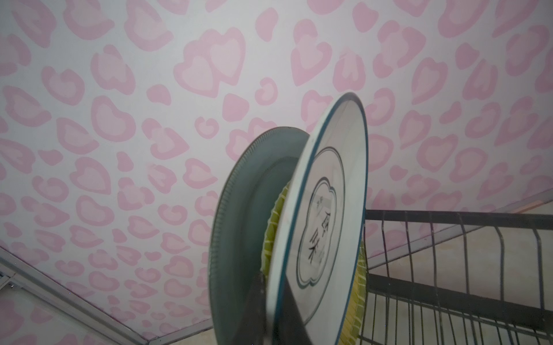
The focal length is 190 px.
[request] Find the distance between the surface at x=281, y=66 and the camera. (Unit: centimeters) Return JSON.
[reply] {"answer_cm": 30.2}
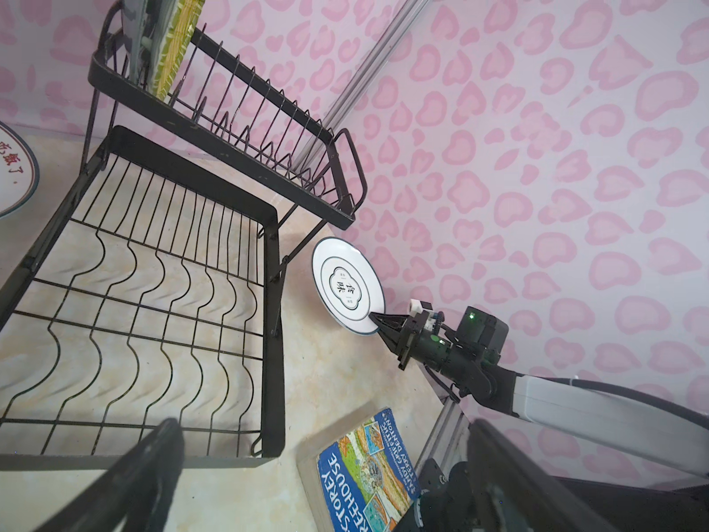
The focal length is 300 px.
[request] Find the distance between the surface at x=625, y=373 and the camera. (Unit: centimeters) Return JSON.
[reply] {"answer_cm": 63.1}
